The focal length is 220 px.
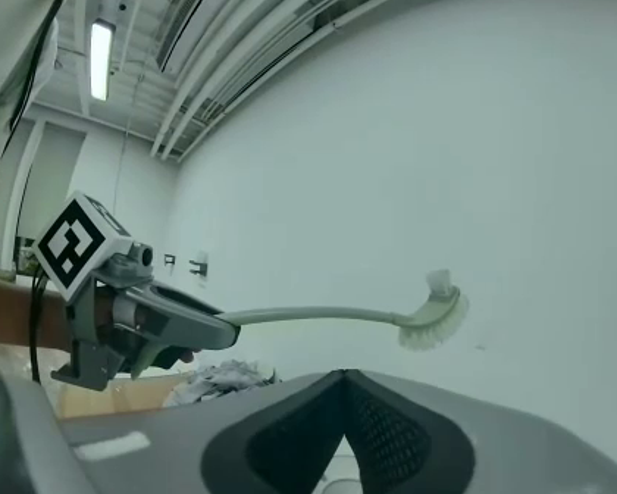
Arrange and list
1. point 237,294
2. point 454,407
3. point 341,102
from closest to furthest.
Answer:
point 454,407, point 341,102, point 237,294

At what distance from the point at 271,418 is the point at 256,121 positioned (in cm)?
187.7

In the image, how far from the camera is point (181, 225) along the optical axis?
2494 mm

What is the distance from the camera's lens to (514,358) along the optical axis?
308mm

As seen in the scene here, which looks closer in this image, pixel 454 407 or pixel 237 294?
pixel 454 407

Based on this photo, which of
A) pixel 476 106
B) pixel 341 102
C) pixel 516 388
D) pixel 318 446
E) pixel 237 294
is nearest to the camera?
pixel 318 446

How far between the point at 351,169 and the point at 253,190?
0.713m

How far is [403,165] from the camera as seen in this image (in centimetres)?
62.6

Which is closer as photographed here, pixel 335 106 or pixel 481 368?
pixel 481 368

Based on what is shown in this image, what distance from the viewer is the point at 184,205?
255.7 cm

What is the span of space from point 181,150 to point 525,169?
3.733m

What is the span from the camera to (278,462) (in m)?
0.059

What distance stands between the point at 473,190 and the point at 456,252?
0.551ft

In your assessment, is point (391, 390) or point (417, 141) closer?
point (391, 390)

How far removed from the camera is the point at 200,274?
168.0cm

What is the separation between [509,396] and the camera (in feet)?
0.951

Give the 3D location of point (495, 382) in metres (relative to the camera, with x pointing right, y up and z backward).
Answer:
(0.391, -0.290, -0.320)

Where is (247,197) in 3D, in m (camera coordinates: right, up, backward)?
(-0.371, 0.297, -1.341)

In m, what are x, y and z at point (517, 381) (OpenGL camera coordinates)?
(0.424, -0.278, -0.287)

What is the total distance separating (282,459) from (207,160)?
2.610 metres

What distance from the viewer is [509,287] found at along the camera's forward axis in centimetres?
35.6

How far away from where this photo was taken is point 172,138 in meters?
2.588

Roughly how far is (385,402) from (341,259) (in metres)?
0.653
